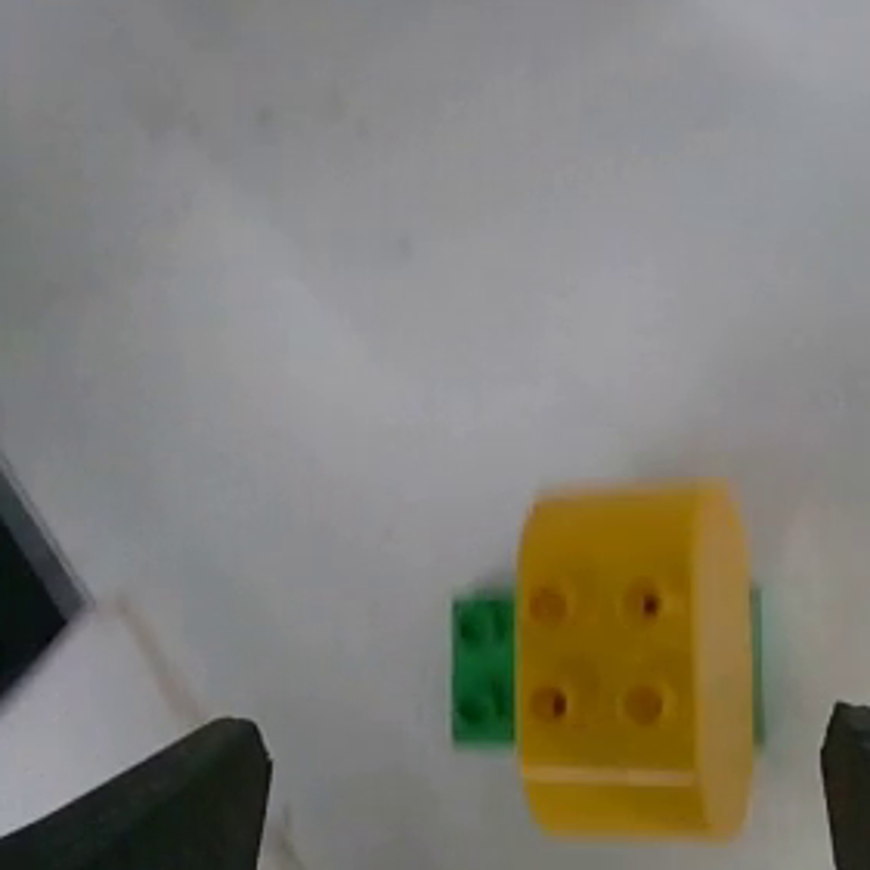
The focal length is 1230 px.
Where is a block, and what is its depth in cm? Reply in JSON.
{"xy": [636, 701], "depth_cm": 19.7}
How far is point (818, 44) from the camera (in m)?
0.25
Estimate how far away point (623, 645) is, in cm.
19.8
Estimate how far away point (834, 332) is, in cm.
24.0
